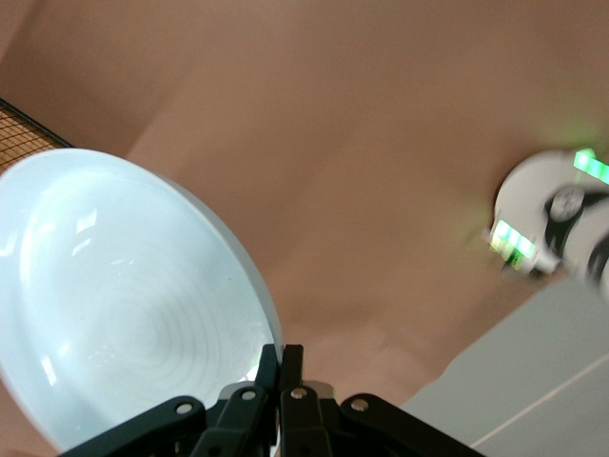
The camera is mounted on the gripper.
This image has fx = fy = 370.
Input: camera distance: the plate at (x=113, y=306) less than the surface at (x=328, y=424)?
Output: No.
Input: Could you check which is nearer to the camera, the surface at (x=117, y=15) or the surface at (x=86, y=156)?
Output: The surface at (x=86, y=156).
Input: dist the surface at (x=117, y=15) to the plate at (x=113, y=306), in centimetres?
Output: 40.8 cm.
